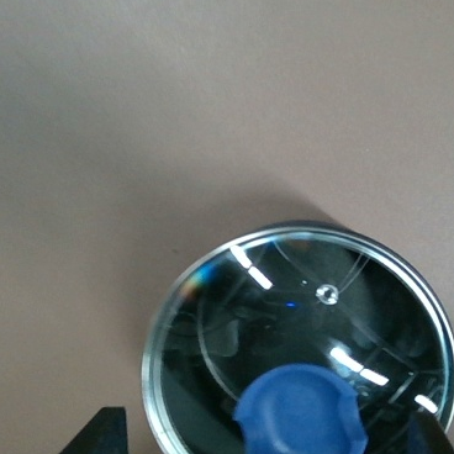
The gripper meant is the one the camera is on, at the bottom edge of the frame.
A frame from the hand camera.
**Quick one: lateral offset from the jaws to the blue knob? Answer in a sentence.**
Centering the tool tip on the blue knob calls for a sideways translation of 1.0 centimetres to the right.

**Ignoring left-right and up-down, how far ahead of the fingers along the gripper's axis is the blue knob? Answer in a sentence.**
The forward distance from the fingertips along the approach axis to the blue knob is 5.0 centimetres.

